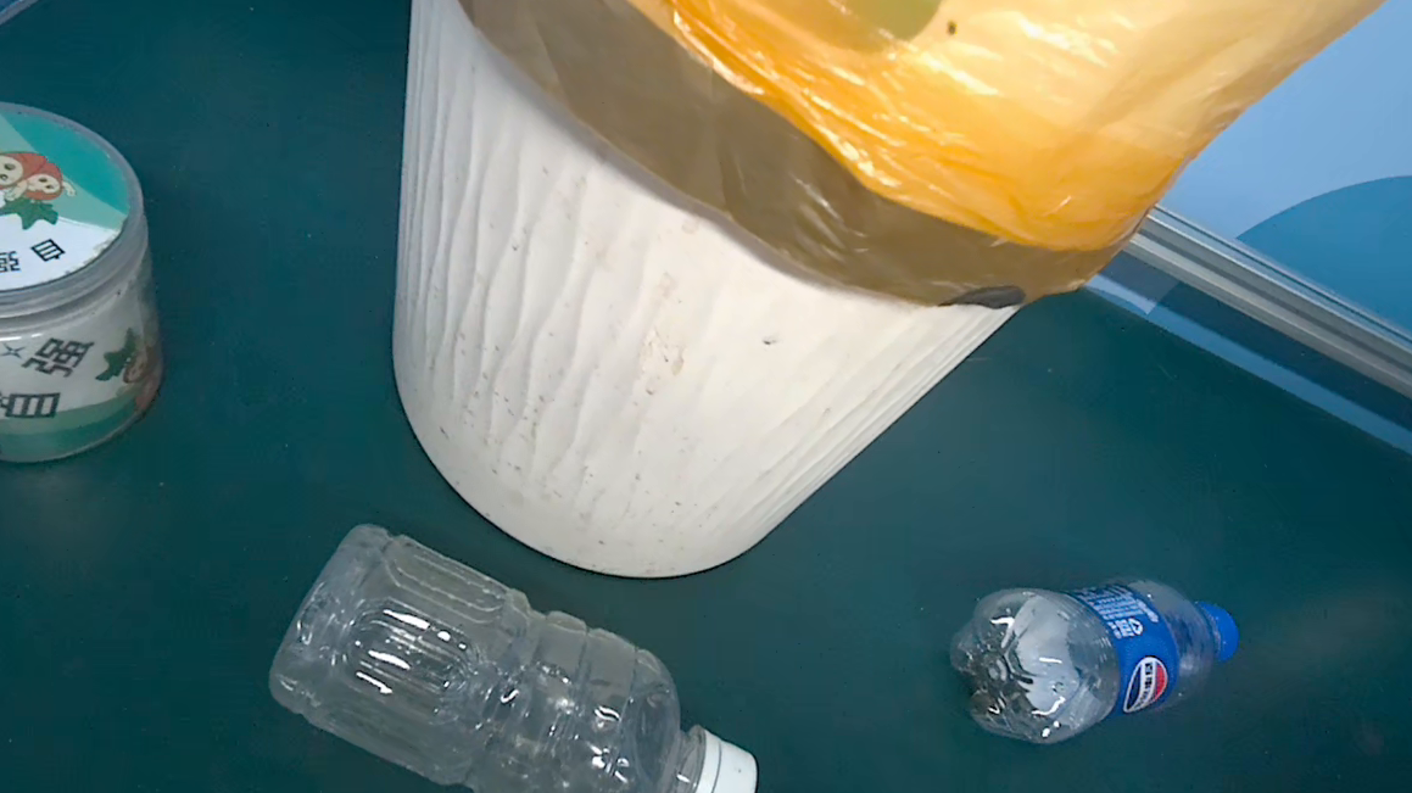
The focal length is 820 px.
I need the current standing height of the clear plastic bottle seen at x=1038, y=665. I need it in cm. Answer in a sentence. In this pose, the height of the clear plastic bottle seen at x=1038, y=665 is 5.8 centimetres.
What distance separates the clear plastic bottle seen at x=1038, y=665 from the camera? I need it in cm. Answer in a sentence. The depth of the clear plastic bottle seen at x=1038, y=665 is 34.7 centimetres.
